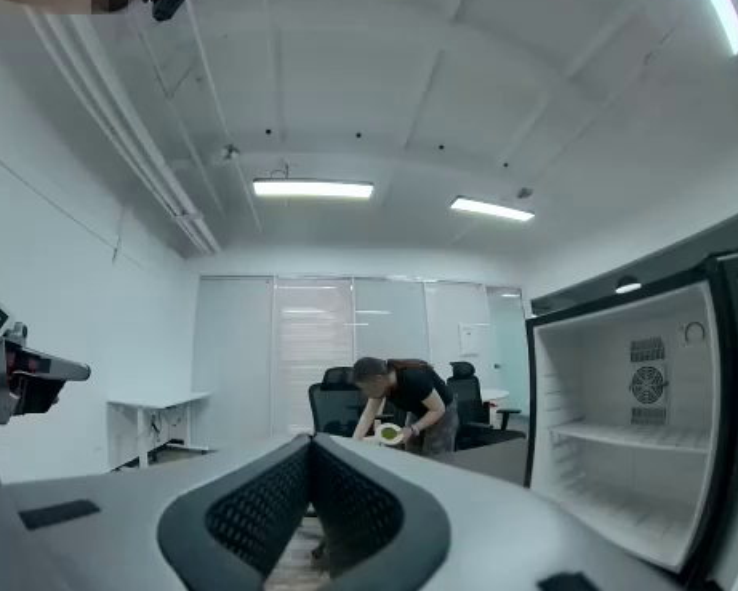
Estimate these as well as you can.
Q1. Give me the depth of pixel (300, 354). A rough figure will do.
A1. 295 cm.

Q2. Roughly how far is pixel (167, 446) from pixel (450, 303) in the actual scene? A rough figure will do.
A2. 446 cm.

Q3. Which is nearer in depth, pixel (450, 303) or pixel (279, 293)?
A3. Pixel (279, 293).

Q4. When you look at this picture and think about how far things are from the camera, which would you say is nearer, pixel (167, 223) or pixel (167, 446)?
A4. Pixel (167, 446).

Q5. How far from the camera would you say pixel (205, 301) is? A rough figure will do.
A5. 283 cm.

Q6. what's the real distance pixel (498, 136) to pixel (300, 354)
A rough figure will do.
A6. 381 cm.

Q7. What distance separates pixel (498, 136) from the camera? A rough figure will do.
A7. 278 cm.

